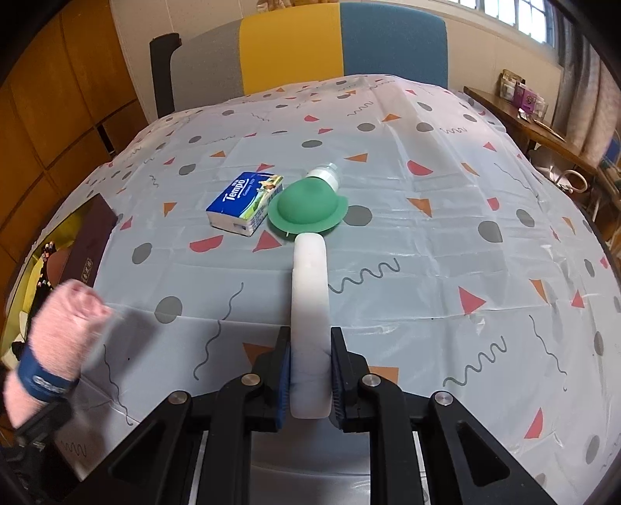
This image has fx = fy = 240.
distant one of pixel (418, 388), pixel (261, 275):
pixel (261, 275)
sensor-to-pixel (266, 190) distance (cm):
22.9
pixel (418, 388) to pixel (267, 425) straight line (cm):
11.5
pixel (229, 160) depth (from camera) (cm):
32.5
camera depth of pixel (237, 195) (cm):
22.4
pixel (261, 275) ↔ pixel (266, 190) distance (cm):
9.0
excess range of pixel (448, 175) relative to pixel (267, 425) (cm):
17.6
